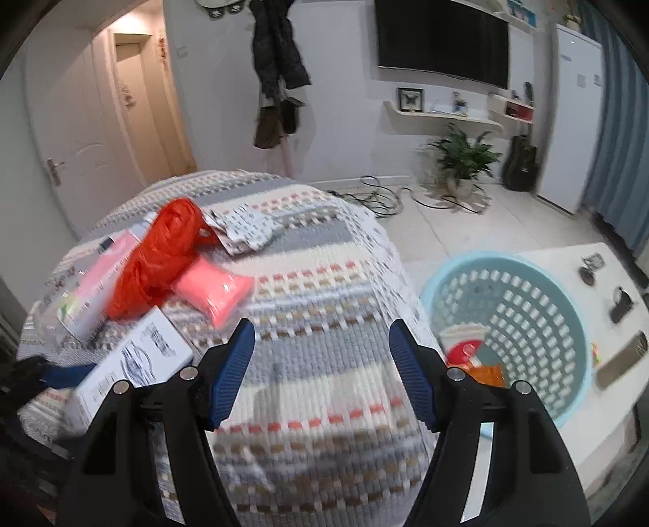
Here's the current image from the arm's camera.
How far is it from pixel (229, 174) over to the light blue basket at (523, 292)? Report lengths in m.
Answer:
0.518
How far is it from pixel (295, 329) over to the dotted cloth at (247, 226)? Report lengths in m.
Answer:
0.122
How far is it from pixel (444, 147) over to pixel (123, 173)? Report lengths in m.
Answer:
2.589
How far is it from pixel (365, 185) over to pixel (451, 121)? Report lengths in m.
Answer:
0.851
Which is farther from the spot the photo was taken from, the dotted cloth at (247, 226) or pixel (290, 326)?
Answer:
dotted cloth at (247, 226)
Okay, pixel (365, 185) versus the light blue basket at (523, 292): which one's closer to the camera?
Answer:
light blue basket at (523, 292)
